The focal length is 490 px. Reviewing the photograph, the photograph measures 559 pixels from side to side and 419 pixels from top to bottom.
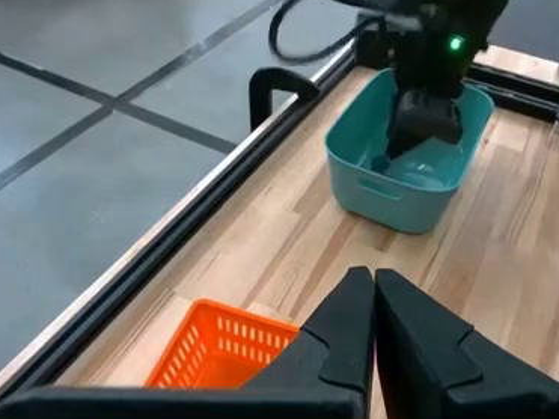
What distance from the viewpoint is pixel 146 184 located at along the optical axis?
6.182 ft

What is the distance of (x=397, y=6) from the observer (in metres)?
0.36

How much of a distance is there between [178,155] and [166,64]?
76.3 centimetres

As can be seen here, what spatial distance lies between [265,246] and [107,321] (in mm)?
163

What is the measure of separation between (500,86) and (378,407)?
534 millimetres

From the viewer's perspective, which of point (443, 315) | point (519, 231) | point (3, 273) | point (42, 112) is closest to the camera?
point (443, 315)

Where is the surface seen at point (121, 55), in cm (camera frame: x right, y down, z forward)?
(-80.9, -79.8, 261.7)

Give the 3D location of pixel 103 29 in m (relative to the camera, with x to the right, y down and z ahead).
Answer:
(-0.973, -1.004, 2.828)

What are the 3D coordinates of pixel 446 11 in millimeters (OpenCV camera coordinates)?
(133, -158, 375)

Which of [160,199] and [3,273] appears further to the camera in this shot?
[160,199]

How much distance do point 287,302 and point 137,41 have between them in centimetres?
259.0

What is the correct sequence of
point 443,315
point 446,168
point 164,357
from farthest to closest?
1. point 446,168
2. point 164,357
3. point 443,315

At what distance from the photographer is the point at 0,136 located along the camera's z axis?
6.967 feet

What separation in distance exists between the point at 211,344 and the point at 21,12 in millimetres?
3186

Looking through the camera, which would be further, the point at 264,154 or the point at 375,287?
the point at 264,154

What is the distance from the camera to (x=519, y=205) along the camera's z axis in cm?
54.1

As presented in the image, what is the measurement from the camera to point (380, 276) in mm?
98

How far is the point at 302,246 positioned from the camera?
1.673ft

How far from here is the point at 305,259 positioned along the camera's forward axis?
0.50 meters

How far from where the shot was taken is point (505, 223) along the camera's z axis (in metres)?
0.52

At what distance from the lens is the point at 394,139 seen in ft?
1.60

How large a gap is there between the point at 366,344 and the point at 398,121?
1.185 feet

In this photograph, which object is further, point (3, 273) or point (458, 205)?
point (3, 273)
